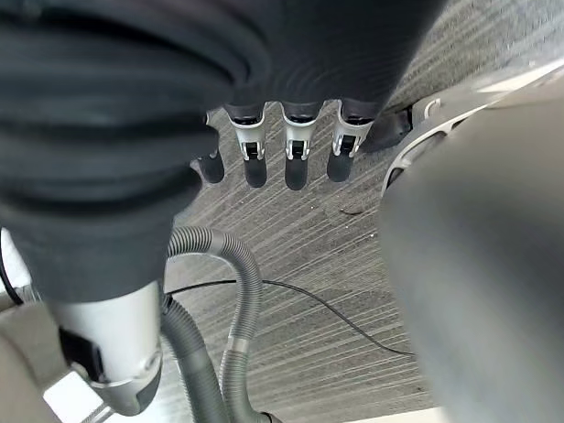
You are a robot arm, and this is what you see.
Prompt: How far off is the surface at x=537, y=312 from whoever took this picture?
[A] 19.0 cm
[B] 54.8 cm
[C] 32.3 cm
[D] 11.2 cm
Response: [D] 11.2 cm

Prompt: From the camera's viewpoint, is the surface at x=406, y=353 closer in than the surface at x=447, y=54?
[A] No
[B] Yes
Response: [A] No

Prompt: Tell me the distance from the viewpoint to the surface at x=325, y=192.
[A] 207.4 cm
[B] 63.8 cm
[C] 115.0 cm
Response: [B] 63.8 cm

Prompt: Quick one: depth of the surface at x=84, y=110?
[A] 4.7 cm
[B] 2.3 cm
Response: [A] 4.7 cm

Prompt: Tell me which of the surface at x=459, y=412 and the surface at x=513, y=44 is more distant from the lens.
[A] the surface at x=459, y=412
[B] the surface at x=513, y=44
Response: [B] the surface at x=513, y=44

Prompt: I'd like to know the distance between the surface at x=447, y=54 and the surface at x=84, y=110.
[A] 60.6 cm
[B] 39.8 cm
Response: [A] 60.6 cm

